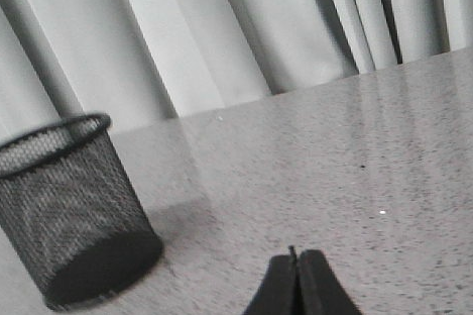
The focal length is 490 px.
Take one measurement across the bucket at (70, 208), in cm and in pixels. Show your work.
Actual size ~ 12.4 cm
Edge pixels: (33, 132), (103, 298)
Size in the image = sqrt((103 - 33)**2 + (298 - 132)**2) = 180 px
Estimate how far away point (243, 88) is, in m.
0.608
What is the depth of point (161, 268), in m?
0.321
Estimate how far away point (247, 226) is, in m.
0.337
